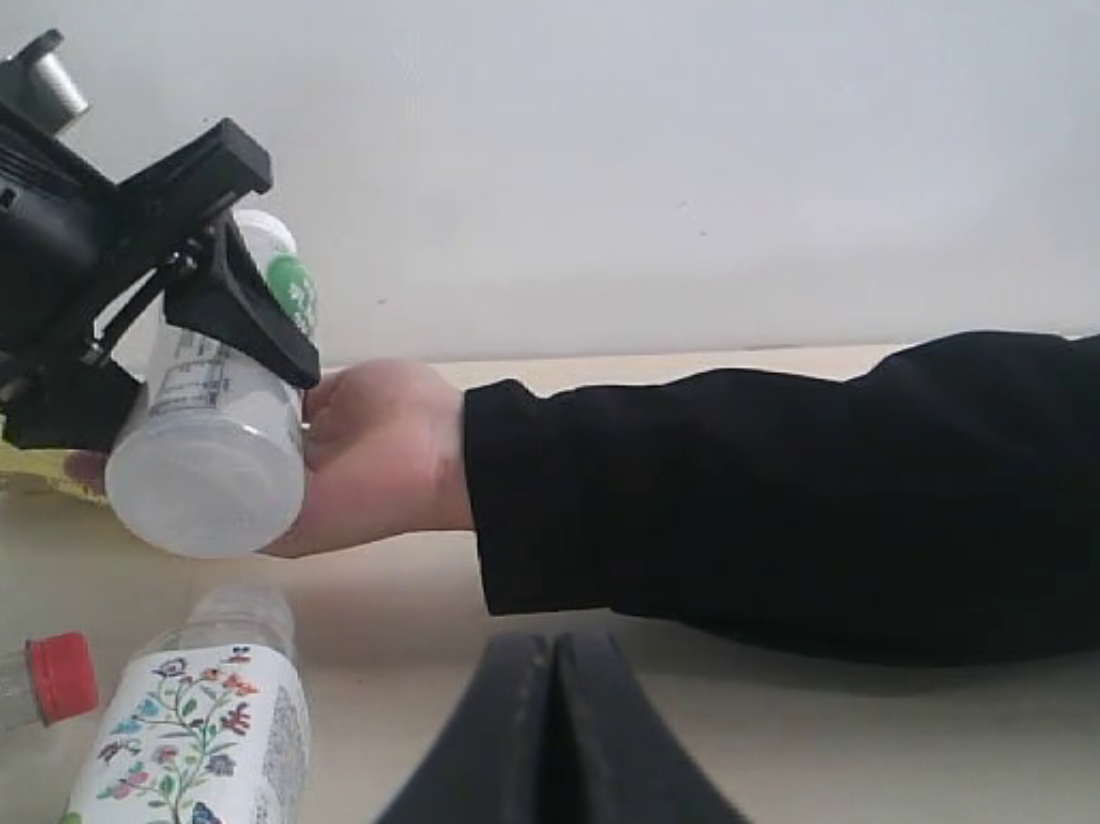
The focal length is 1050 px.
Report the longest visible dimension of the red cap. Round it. ~3cm
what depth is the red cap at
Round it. ~39cm
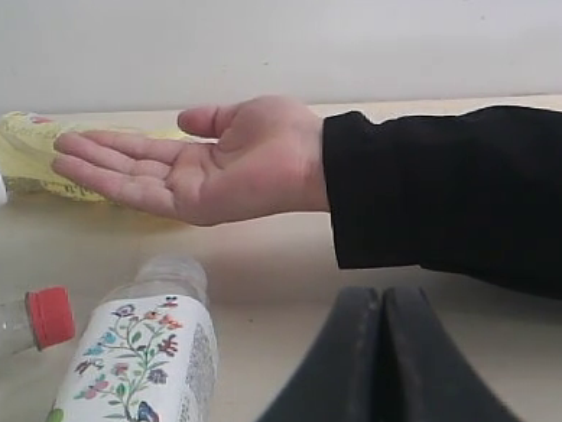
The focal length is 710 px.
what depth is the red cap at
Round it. ~39cm
